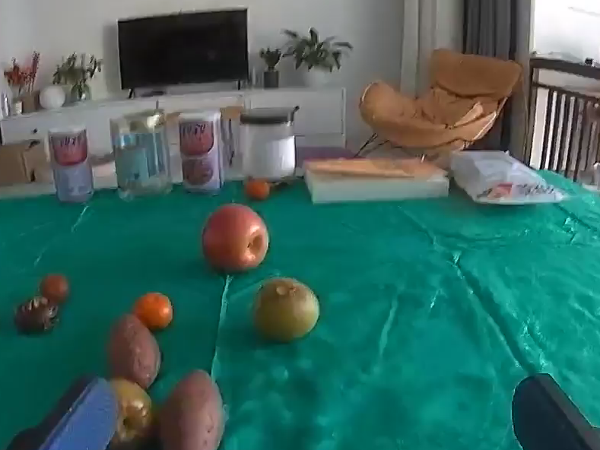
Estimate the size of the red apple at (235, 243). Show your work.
Real size ≈ 7.4 cm
Edge pixels: (235, 204), (235, 273)
Size in pixels = 273 - 204 = 69 px
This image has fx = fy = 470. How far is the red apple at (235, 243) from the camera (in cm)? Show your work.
Depth = focal length · real size / size in pixels = 470 · 7.4 / 69 = 50.4 cm
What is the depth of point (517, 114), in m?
2.406
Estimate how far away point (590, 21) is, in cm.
228.7
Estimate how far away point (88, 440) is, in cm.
9.1
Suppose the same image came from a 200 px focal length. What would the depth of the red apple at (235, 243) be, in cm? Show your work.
Depth = focal length · real size / size in pixels = 200 · 7.4 / 69 = 21.4 cm
